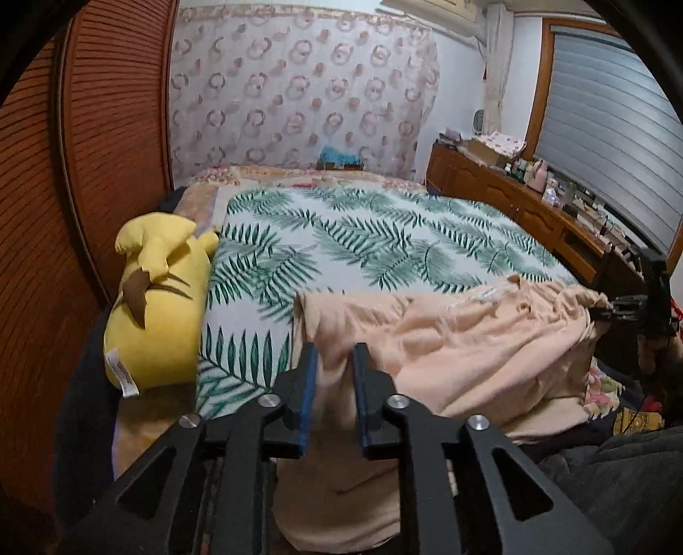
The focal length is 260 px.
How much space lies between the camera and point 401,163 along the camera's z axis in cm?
218.2

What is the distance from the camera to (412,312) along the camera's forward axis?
0.235 metres

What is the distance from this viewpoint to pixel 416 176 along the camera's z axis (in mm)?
2296

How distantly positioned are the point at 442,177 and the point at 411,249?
2129mm

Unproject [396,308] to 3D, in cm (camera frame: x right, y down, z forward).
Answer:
(5.8, 2.0, 24.5)

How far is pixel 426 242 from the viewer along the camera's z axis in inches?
15.71

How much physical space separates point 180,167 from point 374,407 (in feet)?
7.823

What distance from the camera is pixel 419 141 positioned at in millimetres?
2077

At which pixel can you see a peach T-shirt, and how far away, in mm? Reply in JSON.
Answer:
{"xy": [465, 337], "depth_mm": 225}

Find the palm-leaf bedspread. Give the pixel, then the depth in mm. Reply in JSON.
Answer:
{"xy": [363, 239], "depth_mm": 378}

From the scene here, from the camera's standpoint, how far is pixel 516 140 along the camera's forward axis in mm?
1538

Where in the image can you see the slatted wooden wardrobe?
[86,171]

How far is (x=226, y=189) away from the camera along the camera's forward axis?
1085mm

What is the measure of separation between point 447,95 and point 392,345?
2.595 m

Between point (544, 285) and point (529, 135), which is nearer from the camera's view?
point (544, 285)

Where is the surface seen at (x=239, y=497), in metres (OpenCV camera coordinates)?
(-0.021, 0.045, 0.041)

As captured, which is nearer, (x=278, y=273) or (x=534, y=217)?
(x=278, y=273)

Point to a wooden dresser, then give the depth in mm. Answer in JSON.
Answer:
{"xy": [512, 201], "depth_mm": 1395}

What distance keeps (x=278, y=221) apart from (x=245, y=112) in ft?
6.158

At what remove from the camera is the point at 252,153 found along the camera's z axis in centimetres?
188.7

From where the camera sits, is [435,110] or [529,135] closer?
[529,135]

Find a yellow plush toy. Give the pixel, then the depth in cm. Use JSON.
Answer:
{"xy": [154, 308], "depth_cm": 31.9}
